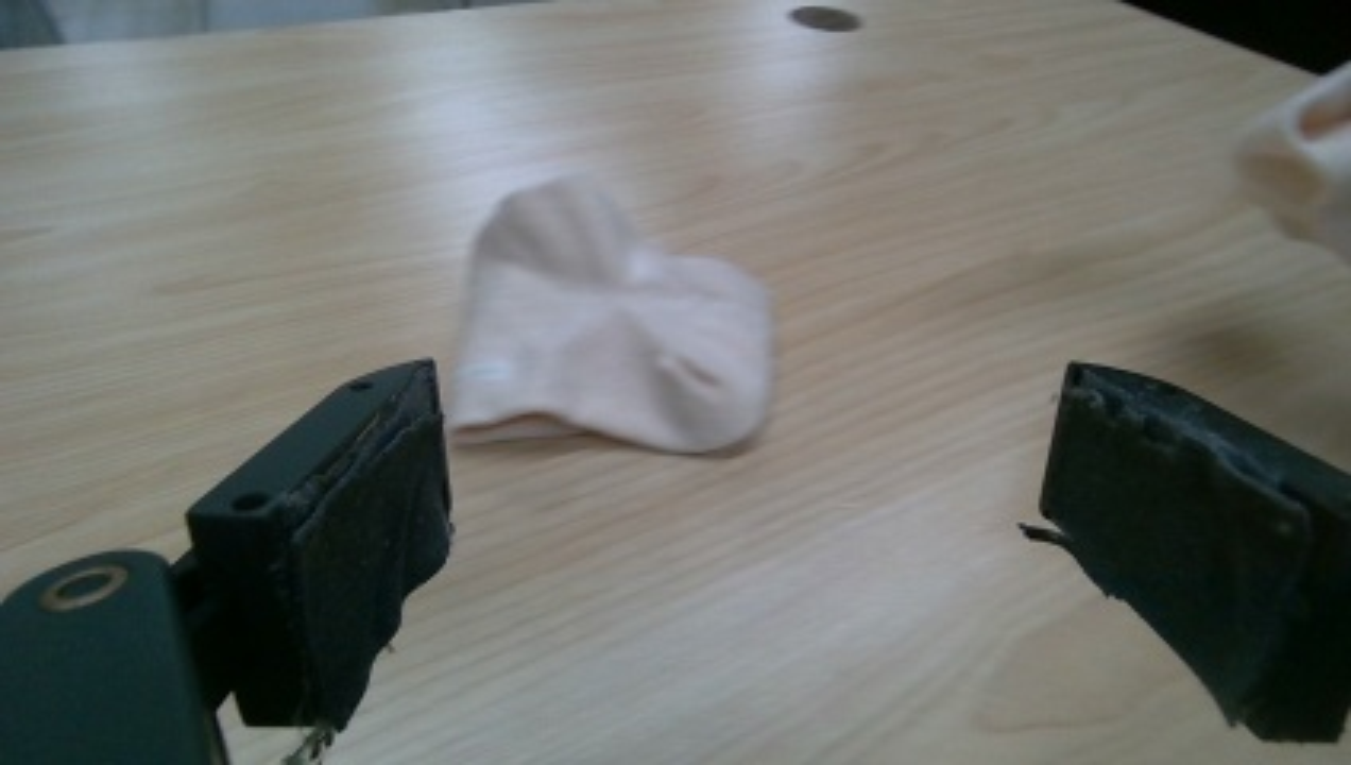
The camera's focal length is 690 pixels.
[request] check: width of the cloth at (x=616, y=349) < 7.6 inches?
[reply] Yes.
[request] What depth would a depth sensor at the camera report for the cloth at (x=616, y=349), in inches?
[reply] 7.9
